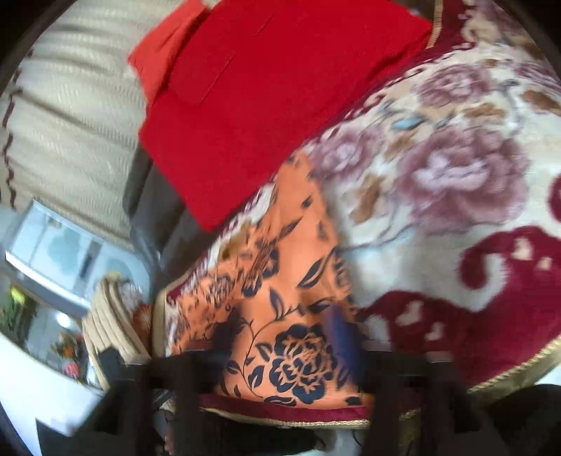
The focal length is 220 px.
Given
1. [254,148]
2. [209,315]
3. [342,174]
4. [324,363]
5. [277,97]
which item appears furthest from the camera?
[254,148]

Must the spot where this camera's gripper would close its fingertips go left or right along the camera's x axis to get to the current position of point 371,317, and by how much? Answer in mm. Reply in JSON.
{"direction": "right", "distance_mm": 69}

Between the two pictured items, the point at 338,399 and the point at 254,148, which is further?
the point at 254,148

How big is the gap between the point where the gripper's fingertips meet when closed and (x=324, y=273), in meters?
0.047

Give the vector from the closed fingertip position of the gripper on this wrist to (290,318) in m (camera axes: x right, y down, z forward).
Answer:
(0.004, 0.022, 0.043)

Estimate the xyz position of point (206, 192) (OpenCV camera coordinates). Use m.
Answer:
(-0.231, -0.165, 0.601)

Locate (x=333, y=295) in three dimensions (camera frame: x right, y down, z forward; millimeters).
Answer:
(36, 35, 150)

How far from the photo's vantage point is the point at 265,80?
1.317ft

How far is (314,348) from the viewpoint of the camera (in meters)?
0.149

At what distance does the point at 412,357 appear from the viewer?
66 millimetres

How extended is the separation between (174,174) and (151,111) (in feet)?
0.928

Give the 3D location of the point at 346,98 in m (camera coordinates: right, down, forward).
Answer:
(0.128, -0.309, 0.357)

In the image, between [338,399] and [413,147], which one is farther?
[413,147]

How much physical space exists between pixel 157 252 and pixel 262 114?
83.2 cm

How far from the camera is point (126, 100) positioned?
0.597 m

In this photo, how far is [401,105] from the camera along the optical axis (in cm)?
22.6

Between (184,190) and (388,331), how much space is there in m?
0.678

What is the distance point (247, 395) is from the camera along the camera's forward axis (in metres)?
0.185

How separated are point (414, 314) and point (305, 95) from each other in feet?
1.520

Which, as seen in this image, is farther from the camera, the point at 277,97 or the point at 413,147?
the point at 277,97

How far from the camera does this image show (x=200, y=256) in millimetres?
735

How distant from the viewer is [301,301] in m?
0.170

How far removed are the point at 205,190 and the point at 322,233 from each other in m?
0.525

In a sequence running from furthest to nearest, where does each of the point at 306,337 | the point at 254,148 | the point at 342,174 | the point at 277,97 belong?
the point at 254,148 → the point at 277,97 → the point at 342,174 → the point at 306,337

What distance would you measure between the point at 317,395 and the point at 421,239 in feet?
0.480

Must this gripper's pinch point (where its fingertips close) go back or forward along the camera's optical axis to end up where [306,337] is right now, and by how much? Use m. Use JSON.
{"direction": "forward", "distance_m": 0.028}

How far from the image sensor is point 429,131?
0.177 meters
